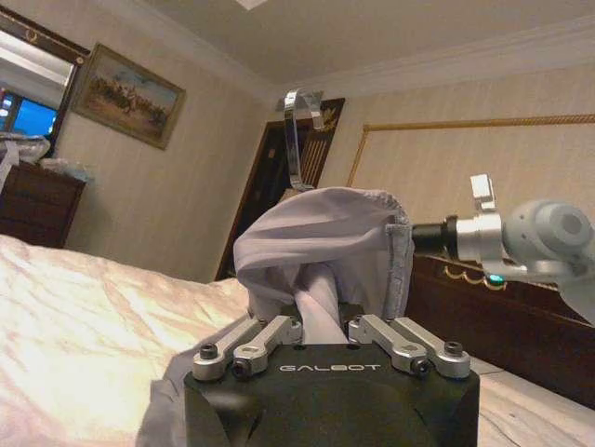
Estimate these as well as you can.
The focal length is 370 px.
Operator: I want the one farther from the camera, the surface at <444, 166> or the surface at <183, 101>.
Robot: the surface at <183, 101>
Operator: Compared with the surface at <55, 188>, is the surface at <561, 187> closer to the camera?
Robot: yes
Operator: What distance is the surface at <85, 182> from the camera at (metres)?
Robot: 2.75 m
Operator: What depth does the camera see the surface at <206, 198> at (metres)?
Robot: 3.89 m
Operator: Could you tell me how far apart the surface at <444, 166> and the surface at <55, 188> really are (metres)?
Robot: 2.72 m
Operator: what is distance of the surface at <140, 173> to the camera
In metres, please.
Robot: 3.44 m
